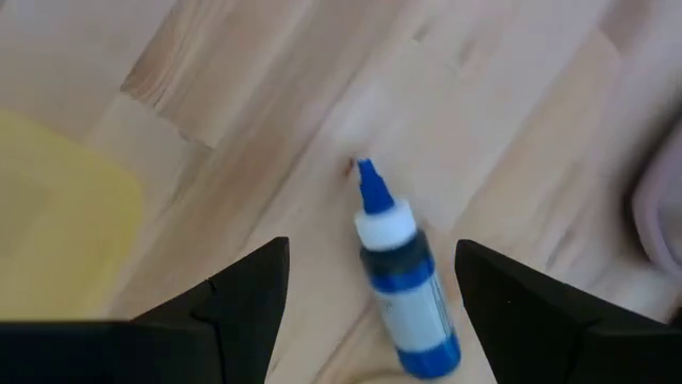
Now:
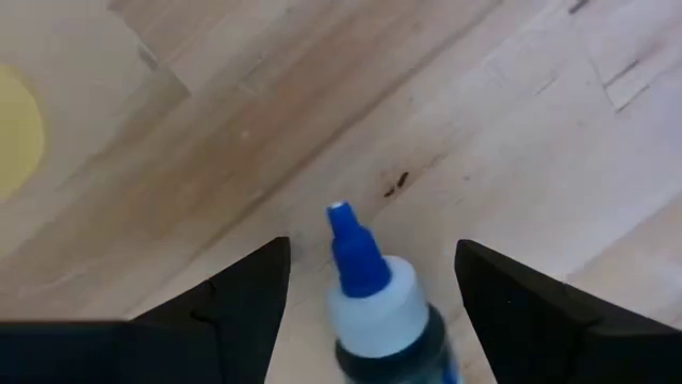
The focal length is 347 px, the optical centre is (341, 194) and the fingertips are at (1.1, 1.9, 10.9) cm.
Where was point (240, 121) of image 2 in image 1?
[247, 154]
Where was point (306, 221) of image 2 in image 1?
[301, 201]
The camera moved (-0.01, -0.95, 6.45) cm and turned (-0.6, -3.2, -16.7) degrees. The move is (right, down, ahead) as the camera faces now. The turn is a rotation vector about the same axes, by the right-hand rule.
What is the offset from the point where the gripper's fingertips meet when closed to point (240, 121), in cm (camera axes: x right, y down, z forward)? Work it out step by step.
Match in image 1: (247, 154)
Lens distortion: small
Corrected for the turn = (247, 154) rotated by (0.6, 3.2, 16.7) degrees = (283, 129)
Parallax in x = 283 - 240 = 43 px
Pixels from centre = 283 - 341 = -58 px
Depth = (focal length * move right - pixels from centre * move ahead) / parallax = (347 * (-0.01) - (-58) * 6.45) / 43 = (-3.47 - (-374.1)) / 43 = 370.63 / 43 = 8.6 cm
Right of the camera = (x - centre x) * depth / focal length = (240 - 341) * 8.6 / 347 = -2.5 cm
Down from the camera = (y - centre y) * depth / focal length = (121 - 194) * 8.6 / 347 = -1.8 cm
Offset = (right, down, depth) - fingertips = (-2.5, -1.8, 8.6) - (1.1, 1.9, 10.9) = (-3.6, -3.7, -2.3) cm
If I closed now, would that point be between the fingertips? no
